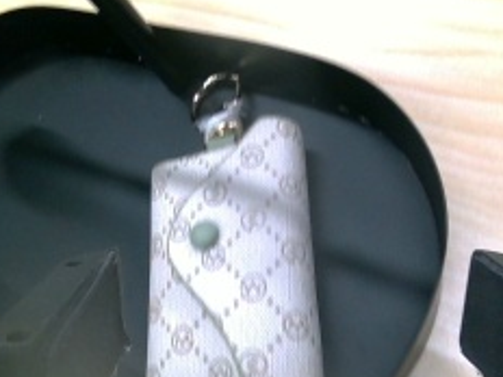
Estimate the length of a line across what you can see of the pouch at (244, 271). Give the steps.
Real span ≈ 5.8 cm
Endpoints: (151, 274), (313, 270)
Span in the image = sqrt((313 - 151)^2 + (274 - 270)^2) = 162 px
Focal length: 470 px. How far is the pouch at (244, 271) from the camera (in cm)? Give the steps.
Distance from the camera = focal length * real span / span in the image = 470 * 5.8 / 162 = 16.8 cm
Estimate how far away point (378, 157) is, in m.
0.18
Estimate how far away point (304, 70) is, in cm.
17.7
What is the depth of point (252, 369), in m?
0.14
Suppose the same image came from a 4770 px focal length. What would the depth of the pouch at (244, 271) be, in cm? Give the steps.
Distance from the camera = focal length * real span / span in the image = 4770 * 5.8 / 162 = 170.8 cm
